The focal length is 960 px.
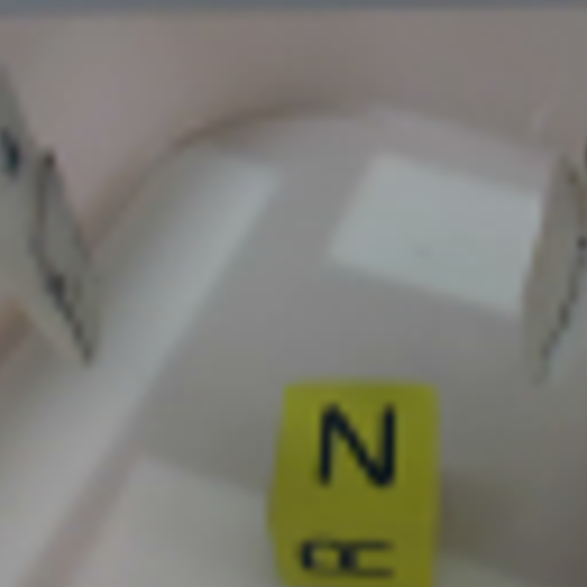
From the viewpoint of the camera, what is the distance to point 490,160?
1.018 feet

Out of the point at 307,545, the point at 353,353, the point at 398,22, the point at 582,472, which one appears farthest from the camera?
the point at 398,22

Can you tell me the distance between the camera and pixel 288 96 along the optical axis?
0.33 m

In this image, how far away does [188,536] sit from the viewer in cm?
23.2

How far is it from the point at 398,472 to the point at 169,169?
0.500 feet

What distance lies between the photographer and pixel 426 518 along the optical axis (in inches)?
7.58

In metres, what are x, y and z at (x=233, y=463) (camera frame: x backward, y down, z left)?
(-0.244, 0.043, 0.015)

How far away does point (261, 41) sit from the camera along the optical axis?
12.31 inches

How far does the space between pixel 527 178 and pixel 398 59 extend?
0.183 ft

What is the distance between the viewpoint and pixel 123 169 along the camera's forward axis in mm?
314

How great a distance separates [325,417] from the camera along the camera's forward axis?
0.685ft

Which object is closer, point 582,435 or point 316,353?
point 582,435

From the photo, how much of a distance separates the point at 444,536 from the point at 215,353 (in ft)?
0.27

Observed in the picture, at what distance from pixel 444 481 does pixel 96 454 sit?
0.291 ft

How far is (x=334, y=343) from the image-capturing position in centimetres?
26.7

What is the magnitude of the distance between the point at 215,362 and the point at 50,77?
0.09 m

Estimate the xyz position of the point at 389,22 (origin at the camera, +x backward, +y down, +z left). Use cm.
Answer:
(-30.0, -8.3, -3.0)

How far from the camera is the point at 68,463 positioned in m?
0.25

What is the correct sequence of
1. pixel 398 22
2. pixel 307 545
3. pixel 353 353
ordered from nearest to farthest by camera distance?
pixel 307 545, pixel 353 353, pixel 398 22

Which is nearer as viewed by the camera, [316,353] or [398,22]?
[316,353]

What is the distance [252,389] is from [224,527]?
0.132 feet

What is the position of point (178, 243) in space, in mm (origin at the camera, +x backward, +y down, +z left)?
(-294, -15, 34)

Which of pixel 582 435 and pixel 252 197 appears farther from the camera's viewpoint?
pixel 252 197
